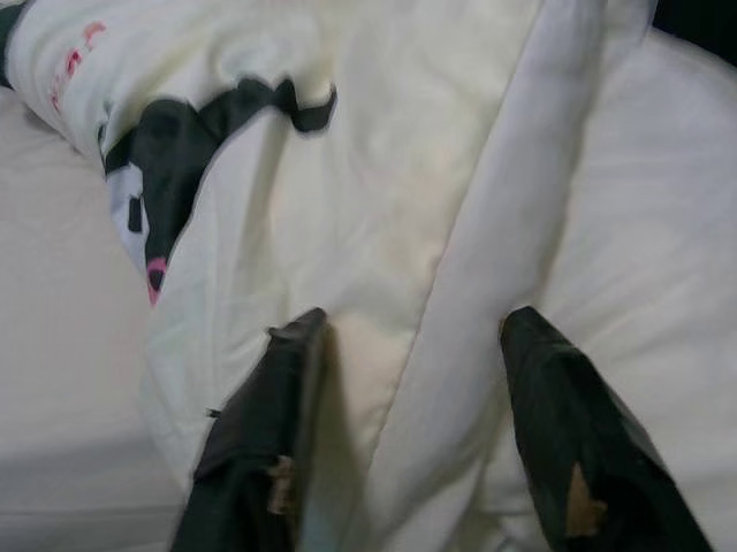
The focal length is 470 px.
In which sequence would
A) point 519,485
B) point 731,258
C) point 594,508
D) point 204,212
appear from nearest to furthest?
point 594,508 < point 519,485 < point 731,258 < point 204,212

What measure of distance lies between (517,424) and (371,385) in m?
0.033

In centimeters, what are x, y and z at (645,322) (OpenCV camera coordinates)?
(6.9, 1.4, 11.4)

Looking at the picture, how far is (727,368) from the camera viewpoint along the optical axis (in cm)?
11.0

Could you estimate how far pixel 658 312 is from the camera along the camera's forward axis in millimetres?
115

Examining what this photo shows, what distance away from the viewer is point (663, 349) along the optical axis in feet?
0.365

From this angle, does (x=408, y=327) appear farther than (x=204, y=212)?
No

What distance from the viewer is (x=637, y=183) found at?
0.138 meters

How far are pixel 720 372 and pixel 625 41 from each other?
121mm

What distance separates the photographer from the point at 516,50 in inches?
5.65

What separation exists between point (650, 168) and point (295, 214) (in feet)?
0.361

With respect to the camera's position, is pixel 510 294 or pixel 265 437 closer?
pixel 265 437

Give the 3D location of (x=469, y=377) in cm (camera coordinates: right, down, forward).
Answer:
(2.3, 2.4, 10.2)

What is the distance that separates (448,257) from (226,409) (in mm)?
61

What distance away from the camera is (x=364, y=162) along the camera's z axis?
0.464 ft

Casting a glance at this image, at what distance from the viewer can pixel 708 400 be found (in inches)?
4.27

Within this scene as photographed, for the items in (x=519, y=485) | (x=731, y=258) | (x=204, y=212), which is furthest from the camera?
(x=204, y=212)

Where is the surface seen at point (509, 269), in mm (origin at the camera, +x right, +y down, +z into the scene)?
(35, 0, 114)

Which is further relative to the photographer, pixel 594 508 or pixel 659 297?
pixel 659 297

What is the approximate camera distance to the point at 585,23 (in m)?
0.147

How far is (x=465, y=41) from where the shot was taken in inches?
5.99

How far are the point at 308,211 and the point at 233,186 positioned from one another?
0.100ft

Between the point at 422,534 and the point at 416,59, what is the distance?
0.141 meters
